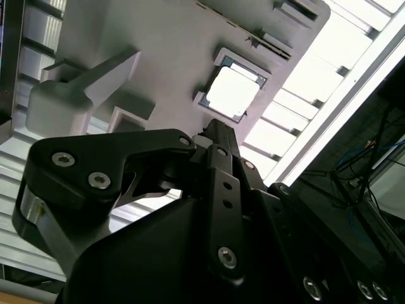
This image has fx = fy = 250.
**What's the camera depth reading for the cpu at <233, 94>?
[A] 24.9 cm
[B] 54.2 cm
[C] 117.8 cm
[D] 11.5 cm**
A

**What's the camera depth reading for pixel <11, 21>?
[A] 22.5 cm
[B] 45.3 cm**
A

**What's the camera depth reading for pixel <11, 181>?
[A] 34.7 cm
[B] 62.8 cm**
A

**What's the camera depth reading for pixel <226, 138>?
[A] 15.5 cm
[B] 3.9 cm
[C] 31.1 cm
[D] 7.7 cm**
A

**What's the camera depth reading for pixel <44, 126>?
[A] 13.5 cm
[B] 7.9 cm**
A

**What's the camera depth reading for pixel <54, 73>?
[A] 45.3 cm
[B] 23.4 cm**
B

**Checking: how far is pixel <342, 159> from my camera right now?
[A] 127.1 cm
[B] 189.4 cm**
A

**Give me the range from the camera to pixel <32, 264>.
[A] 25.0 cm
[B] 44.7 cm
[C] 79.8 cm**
B

